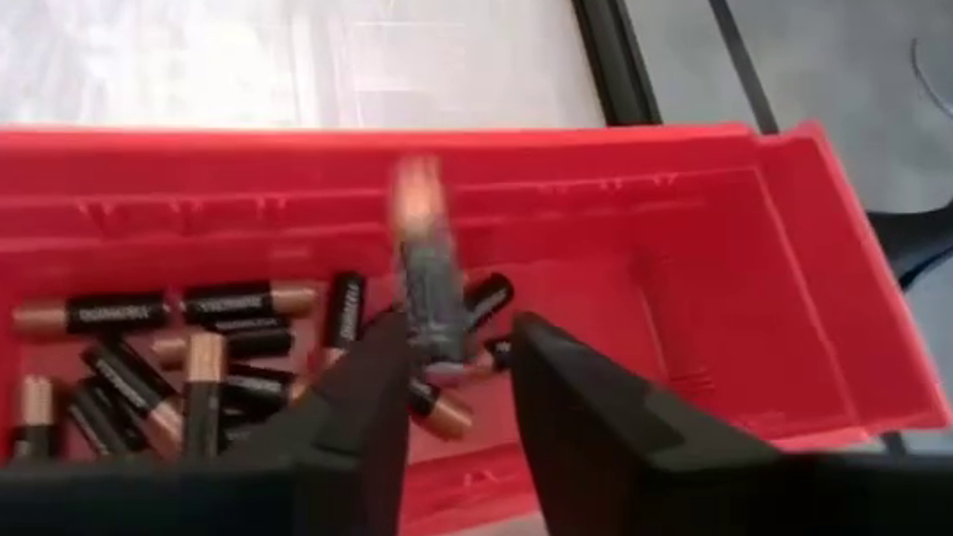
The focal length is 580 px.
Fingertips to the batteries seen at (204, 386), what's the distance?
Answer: 4.6 inches
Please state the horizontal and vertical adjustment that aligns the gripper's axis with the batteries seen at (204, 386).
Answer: left 3.1 inches; down 2.2 inches
